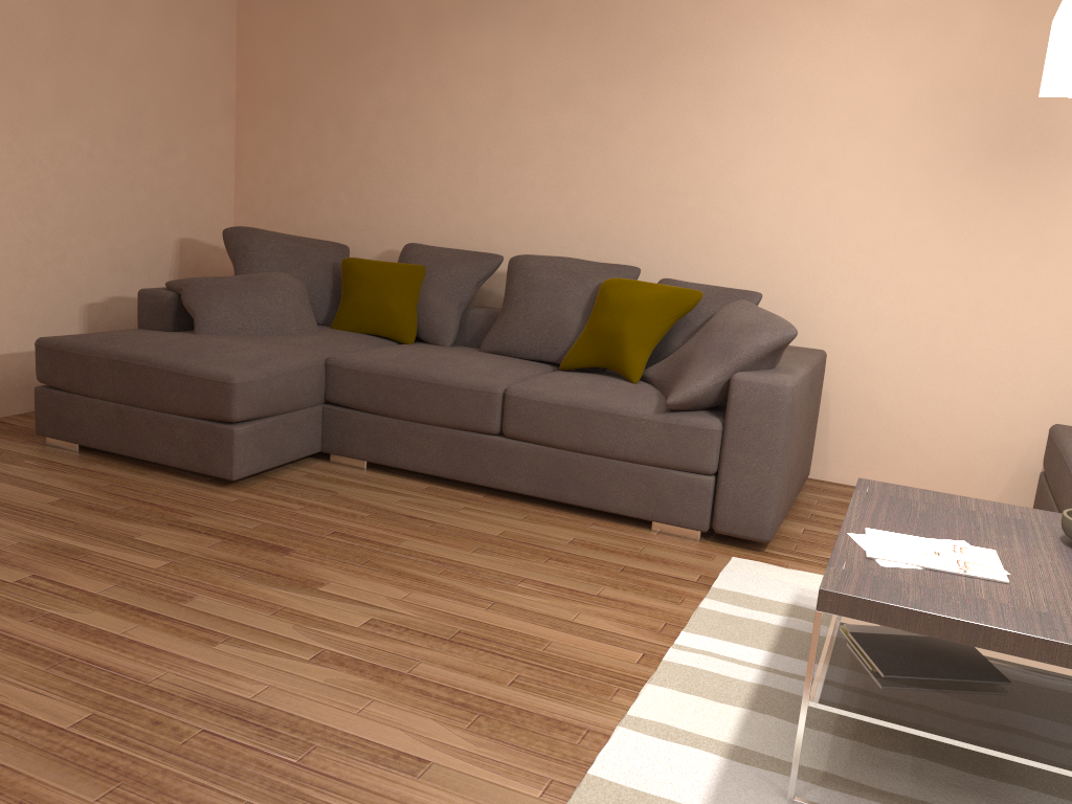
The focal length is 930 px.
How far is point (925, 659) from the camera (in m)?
2.46
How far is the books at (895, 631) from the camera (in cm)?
252.7
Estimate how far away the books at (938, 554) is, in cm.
244.5
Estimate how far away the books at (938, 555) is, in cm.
242.9
